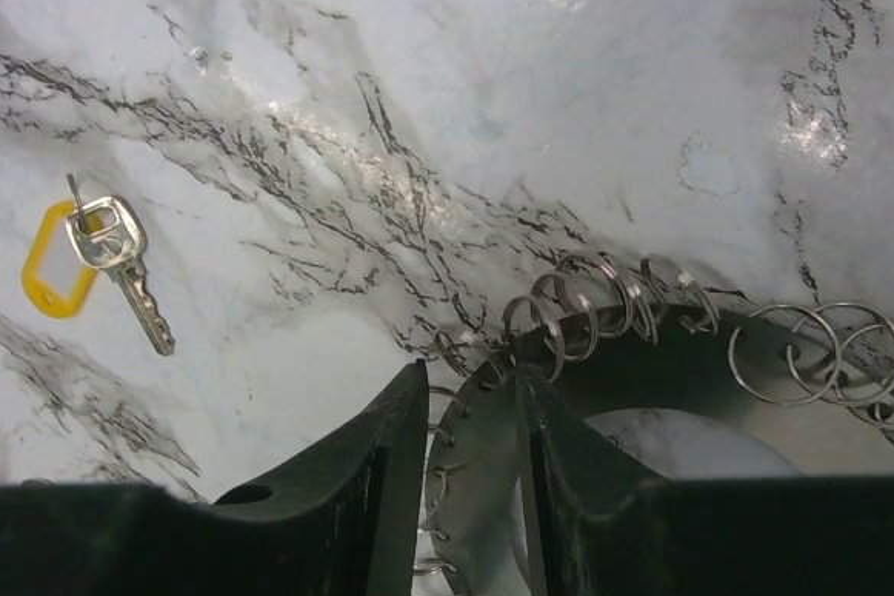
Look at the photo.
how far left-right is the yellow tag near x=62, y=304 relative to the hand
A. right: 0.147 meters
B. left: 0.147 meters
B. left: 0.147 meters
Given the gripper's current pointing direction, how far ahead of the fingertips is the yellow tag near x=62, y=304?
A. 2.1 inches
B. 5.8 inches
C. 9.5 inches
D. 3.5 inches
A. 2.1 inches
